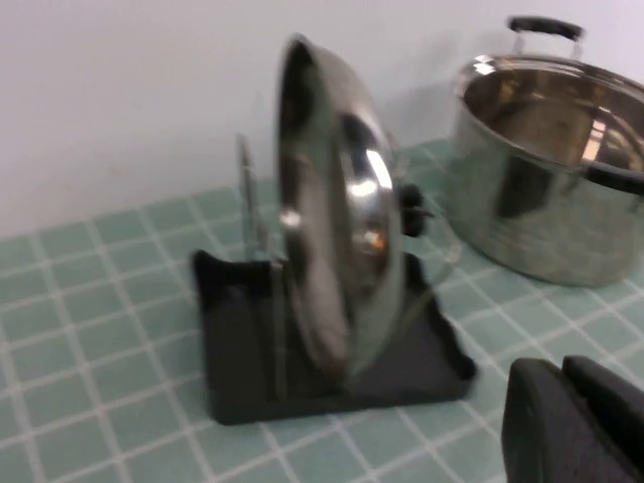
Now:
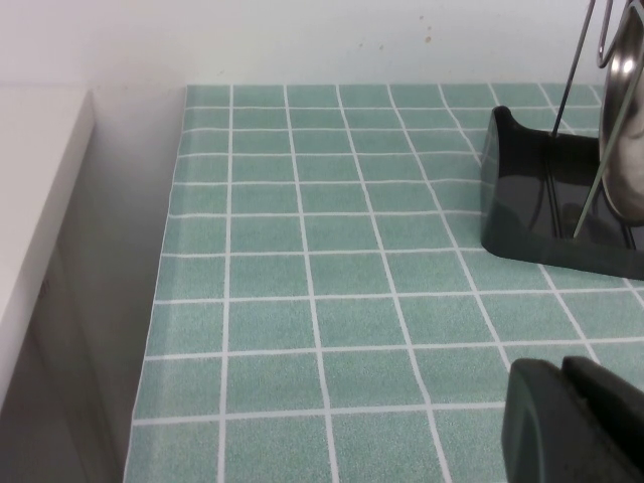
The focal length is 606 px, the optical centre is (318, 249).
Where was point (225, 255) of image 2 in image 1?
out of view
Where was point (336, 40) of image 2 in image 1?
[25, 197]
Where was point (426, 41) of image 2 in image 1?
[122, 179]
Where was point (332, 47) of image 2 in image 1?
[23, 204]
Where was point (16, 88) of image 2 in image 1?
out of view
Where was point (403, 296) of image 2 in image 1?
out of view
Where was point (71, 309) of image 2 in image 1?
out of view
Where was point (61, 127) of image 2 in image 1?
out of view
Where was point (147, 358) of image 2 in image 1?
out of view
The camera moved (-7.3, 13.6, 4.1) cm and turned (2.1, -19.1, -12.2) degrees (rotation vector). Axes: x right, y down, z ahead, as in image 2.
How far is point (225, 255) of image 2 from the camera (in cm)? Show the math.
In image 1: out of view, so can't triangulate
Depth ≈ 39.0 cm
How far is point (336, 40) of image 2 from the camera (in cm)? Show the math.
In image 1: (25, 197)
Lens distortion: small
Corrected for the turn = (25, 197) rotated by (-2.1, 19.1, 12.2) degrees = (259, 188)
Shift in y = 188 - 40 = 148 px
Pixels from centre = 188 - 249 = -61 px
Depth = (focal length × move down - pixels from centre × move ahead) / shift = (606 × 13.6 - (-61) × 4.1) / 148 = (8241.6 - (-250.1)) / 148 = 8491.7 / 148 = 57.4 cm
